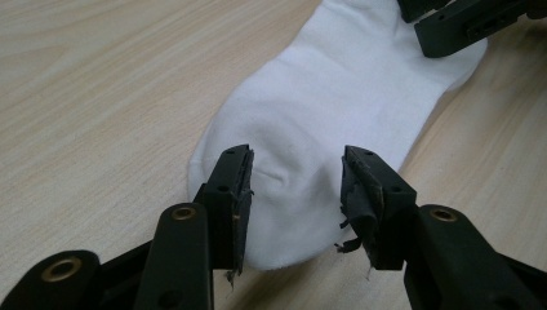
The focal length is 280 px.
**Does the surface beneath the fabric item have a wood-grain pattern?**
Yes, the surface displays a light wood-grain pattern.

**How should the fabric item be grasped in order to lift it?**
Pinch a fold of fabric gently.

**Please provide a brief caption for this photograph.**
Black robotic grippers are positioned around a piece of clothing on a wood-grain surface.

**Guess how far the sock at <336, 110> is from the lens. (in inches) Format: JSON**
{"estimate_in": 5.0}

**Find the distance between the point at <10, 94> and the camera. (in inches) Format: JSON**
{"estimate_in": 5.0}

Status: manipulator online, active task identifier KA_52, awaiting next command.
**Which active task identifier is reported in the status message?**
The active task identifier reported is KA_52.

